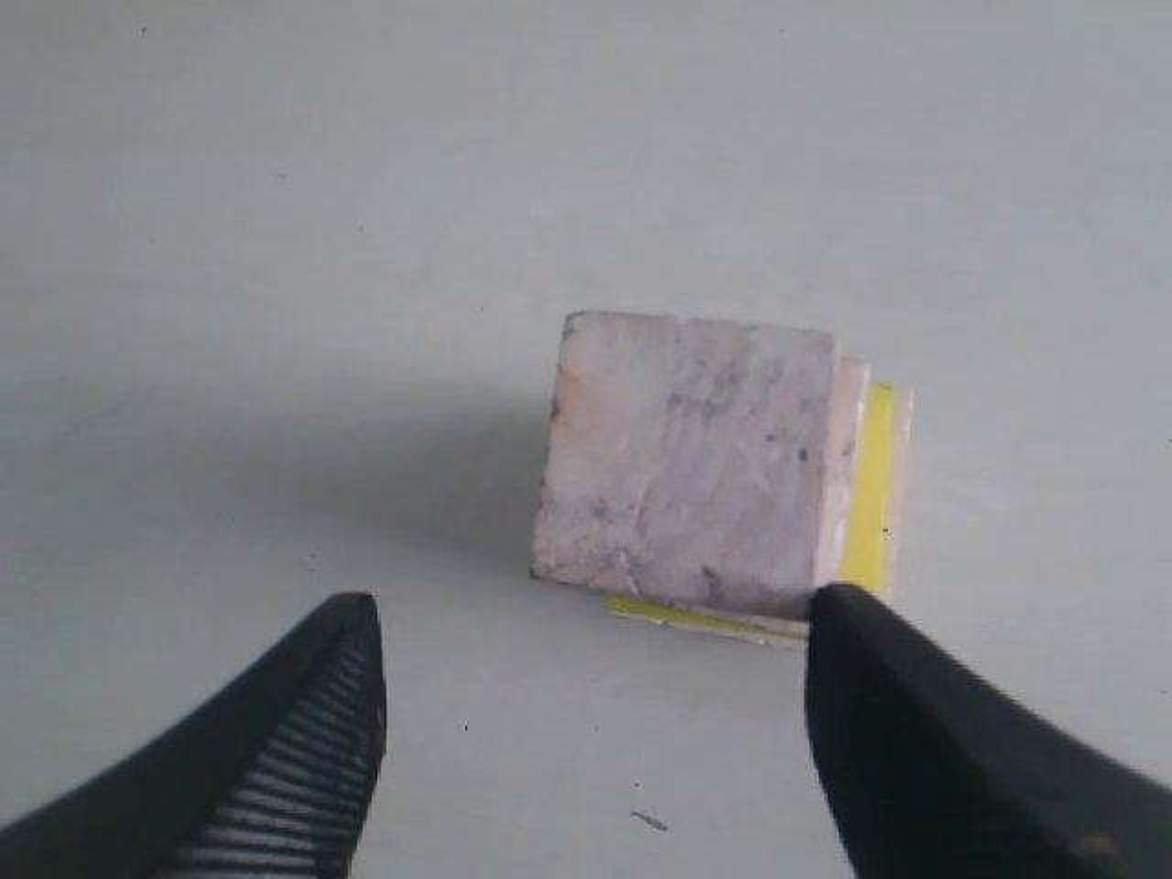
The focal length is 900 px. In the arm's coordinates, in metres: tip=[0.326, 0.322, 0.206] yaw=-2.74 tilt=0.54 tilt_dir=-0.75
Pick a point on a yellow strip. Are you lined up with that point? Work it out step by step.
Yellow strip: at (878, 484)
Going straight down, the gripper lands at: (716, 573)
Error right in the image ~ 0.045 m
Error up in the image ~ 0.027 m
Image right, in the arm's axes = (cos(yaw), sin(yaw)) = (cos(-2.74), sin(-2.74)) = (-0.920, -0.391)
Image up, in the arm's axes = (-sin(yaw), cos(yaw)) = (0.391, -0.920)
Move = error right * image right + error up * image up = 0.045 * (-0.920, -0.391) + 0.027 * (0.391, -0.920) = (-0.031, -0.042) m
Target = tip + move = (0.326, 0.322) + (-0.031, -0.042) = (0.295, 0.280) m
Length of the move = sqrt((-0.031)**2 + (-0.042)**2) = 0.052 m
Lined up (within 0.02 m)? 0.052 >= 0.02, so no
